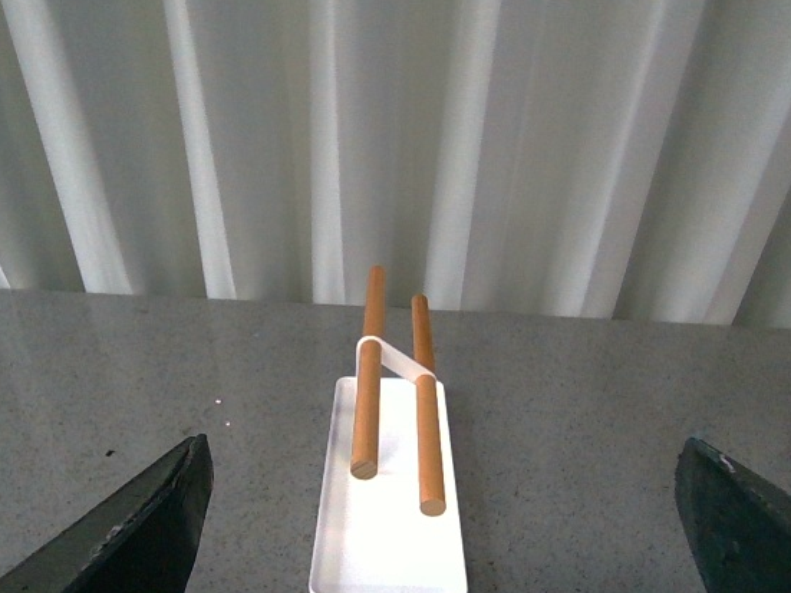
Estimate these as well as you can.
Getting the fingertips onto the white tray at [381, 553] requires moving 1.2 cm to the left, 26.8 cm down and 20.2 cm forward.
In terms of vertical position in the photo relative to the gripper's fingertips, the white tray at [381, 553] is further down.
